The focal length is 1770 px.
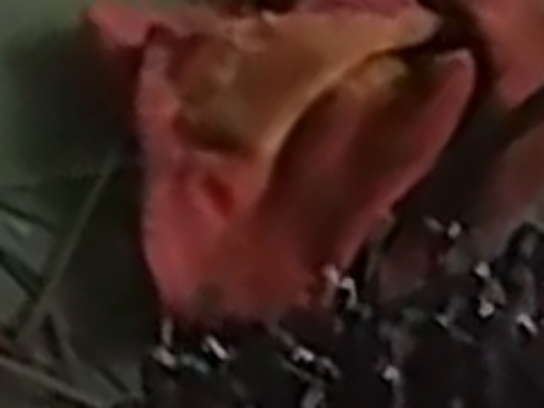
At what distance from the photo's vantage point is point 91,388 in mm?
589

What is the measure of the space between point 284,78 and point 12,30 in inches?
5.34

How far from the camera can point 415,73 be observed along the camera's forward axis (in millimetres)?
648

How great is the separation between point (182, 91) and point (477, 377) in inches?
9.20

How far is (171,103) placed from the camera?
0.643 meters

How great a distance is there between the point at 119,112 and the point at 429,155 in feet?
0.431

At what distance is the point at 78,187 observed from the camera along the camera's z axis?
65.4cm

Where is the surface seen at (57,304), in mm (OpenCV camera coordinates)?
(-74, 35, 622)

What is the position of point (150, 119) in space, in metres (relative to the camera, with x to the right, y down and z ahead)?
(-0.043, -0.030, 0.644)

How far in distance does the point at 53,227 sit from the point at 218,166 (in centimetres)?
6.5

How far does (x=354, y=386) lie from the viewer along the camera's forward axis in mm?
434

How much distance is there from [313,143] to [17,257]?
0.114 metres

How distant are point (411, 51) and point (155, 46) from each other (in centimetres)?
9.4

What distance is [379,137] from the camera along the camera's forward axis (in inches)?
25.01

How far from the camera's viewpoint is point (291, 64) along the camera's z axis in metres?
0.643

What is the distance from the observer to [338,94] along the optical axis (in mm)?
645

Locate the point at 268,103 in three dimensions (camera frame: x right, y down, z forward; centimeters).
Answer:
(-0.1, -3.6, 63.9)

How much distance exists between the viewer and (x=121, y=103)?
0.670 metres
